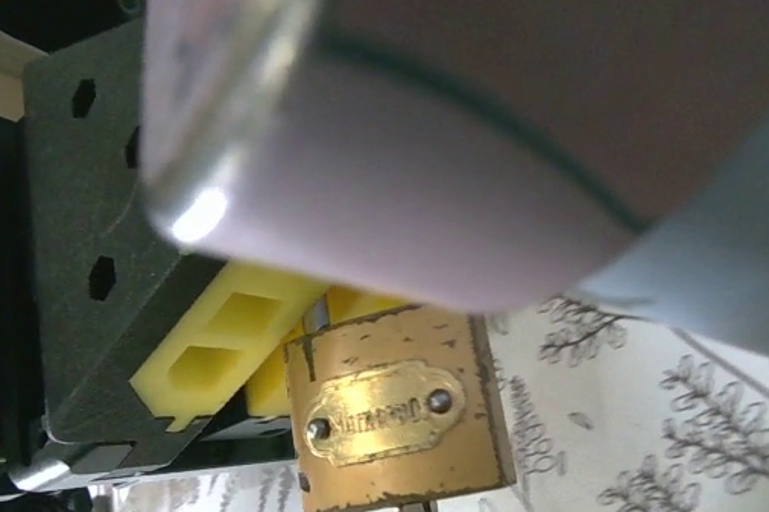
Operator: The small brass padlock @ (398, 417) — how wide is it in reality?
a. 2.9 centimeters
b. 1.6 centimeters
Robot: a. 2.9 centimeters
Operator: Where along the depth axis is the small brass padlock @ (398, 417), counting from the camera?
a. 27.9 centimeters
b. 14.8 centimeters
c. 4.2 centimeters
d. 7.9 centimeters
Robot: d. 7.9 centimeters
